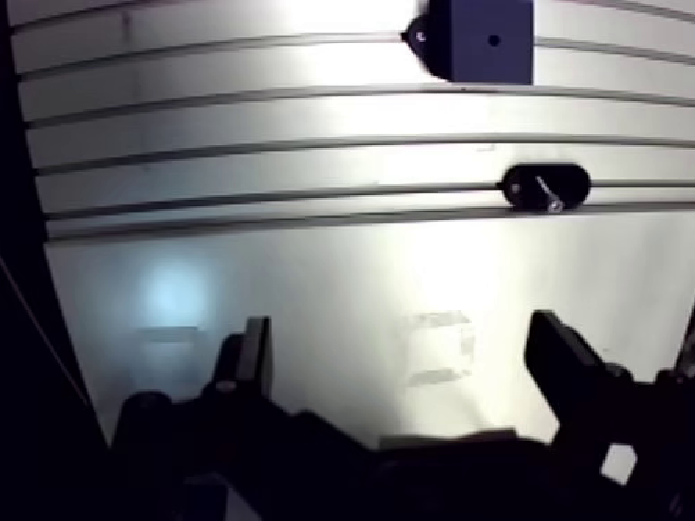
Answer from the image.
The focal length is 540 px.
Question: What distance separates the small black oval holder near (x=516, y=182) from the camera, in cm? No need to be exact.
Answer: 52cm

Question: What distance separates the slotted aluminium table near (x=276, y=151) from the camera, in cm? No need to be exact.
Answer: 49cm

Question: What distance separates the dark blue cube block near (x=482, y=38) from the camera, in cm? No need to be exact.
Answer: 40cm

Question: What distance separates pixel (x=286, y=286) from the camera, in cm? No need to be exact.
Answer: 54cm

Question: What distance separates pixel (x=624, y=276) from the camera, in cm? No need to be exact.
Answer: 58cm

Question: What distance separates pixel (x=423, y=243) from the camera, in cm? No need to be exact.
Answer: 54cm

